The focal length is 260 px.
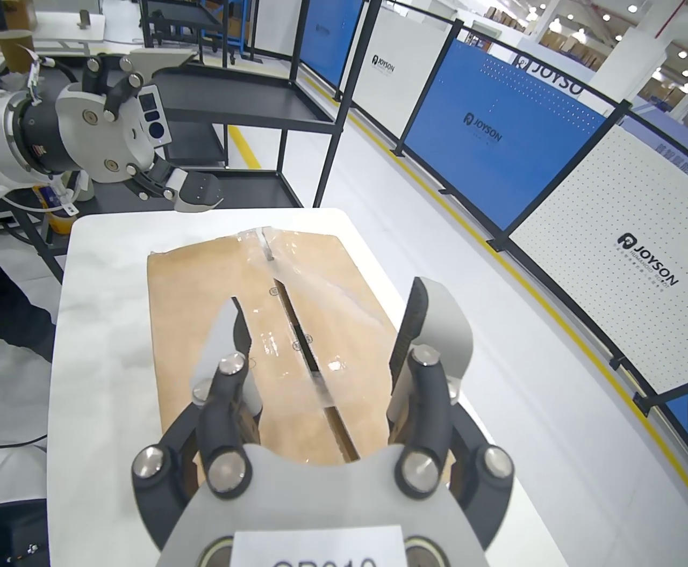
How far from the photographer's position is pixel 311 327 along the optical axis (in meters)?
0.273

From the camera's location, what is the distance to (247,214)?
0.601 m

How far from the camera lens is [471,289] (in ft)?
5.466

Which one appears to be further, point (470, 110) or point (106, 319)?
point (470, 110)

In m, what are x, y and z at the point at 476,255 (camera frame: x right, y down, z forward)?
(1.041, -0.202, 1.937)

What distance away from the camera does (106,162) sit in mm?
220

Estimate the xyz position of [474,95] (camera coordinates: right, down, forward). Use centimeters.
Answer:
(113.2, -155.8, 204.0)

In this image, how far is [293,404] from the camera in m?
0.221

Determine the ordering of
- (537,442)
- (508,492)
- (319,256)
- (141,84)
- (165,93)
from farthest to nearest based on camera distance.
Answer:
1. (537,442)
2. (165,93)
3. (319,256)
4. (141,84)
5. (508,492)

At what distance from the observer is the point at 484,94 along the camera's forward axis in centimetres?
197.9

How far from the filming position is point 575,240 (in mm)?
1756

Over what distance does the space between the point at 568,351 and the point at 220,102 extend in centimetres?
220.2

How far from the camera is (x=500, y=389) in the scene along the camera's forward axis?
126.4cm

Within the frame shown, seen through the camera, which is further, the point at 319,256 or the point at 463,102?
the point at 463,102

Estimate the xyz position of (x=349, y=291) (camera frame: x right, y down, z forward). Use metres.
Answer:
(0.013, 0.011, 0.324)

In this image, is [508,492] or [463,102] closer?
[508,492]

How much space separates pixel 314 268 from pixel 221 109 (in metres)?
0.530

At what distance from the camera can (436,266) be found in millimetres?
1685

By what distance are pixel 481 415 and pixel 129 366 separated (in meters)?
1.305

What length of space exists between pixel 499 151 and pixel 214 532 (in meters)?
2.613

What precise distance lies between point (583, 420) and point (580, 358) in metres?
0.465

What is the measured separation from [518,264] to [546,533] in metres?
2.128

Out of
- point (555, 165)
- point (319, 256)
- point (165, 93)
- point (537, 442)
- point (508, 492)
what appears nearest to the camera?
point (508, 492)
